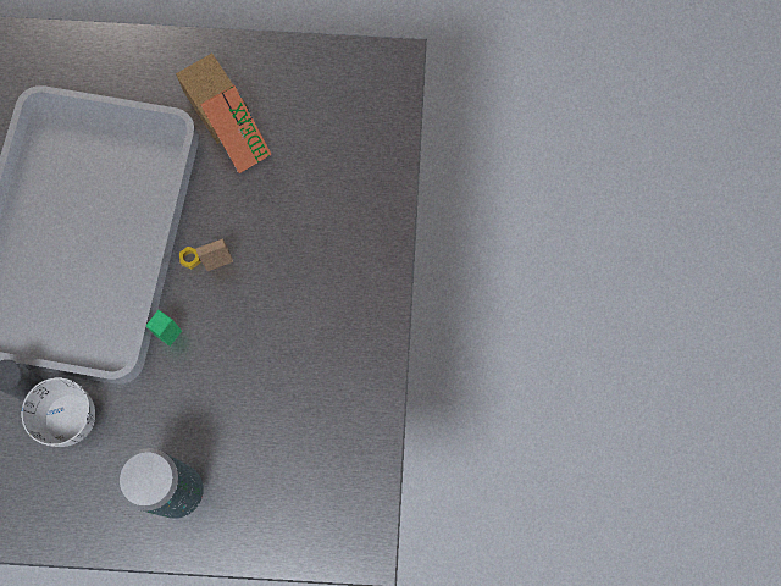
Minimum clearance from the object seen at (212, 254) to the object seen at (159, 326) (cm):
6
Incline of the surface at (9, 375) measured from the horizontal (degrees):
0
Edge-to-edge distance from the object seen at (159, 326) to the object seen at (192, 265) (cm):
6
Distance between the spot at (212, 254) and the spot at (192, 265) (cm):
4
